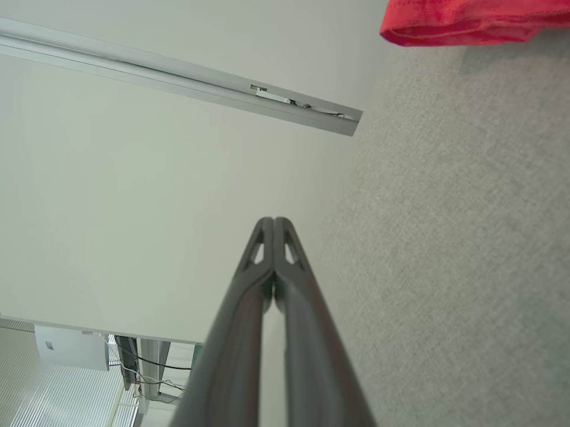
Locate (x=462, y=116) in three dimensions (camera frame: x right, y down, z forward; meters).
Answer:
(0.114, -0.063, 0.186)

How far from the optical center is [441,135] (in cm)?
20.3

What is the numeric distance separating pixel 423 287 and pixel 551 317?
7.5 centimetres

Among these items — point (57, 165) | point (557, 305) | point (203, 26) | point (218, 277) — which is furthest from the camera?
point (218, 277)

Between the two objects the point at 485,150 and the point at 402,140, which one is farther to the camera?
the point at 402,140

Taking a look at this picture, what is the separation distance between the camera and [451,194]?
183 millimetres

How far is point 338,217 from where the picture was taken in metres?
0.36

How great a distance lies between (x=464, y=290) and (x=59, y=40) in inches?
31.42

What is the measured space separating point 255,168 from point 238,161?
1.83 inches

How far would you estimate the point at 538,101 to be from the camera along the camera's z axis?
0.458ft

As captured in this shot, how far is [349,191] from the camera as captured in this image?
34.6 cm

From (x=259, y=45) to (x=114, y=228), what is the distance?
654mm

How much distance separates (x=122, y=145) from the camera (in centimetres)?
70.0

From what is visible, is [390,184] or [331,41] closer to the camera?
[390,184]

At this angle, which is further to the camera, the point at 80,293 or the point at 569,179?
the point at 80,293

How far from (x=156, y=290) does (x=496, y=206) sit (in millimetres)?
1067

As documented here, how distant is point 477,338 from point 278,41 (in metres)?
0.60

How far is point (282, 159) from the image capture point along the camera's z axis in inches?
28.81

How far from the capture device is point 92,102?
2.090 feet

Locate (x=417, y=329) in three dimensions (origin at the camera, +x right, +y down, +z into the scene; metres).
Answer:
(0.086, 0.075, 0.189)

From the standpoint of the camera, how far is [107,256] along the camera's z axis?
0.91 meters

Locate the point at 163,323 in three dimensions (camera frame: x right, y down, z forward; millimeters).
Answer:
(-475, 432, 1128)

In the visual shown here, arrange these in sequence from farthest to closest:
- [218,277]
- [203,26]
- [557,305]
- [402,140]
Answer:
[218,277] > [203,26] > [402,140] > [557,305]
